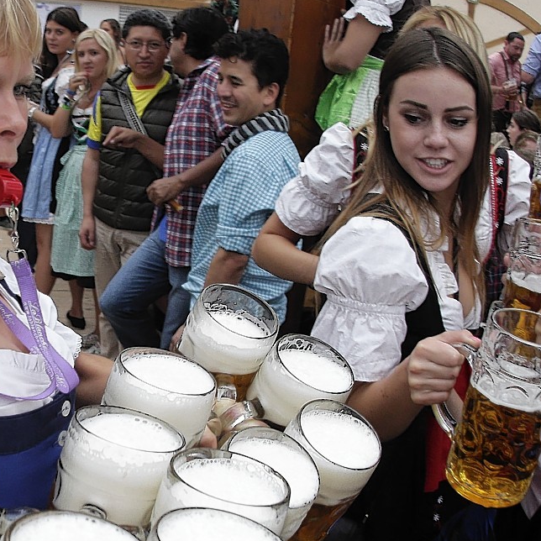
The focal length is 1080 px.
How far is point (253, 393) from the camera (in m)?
1.150
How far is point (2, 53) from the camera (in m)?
1.037
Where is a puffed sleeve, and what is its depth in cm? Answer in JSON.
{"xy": [369, 293], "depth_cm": 137.2}
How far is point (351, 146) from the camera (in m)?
1.681
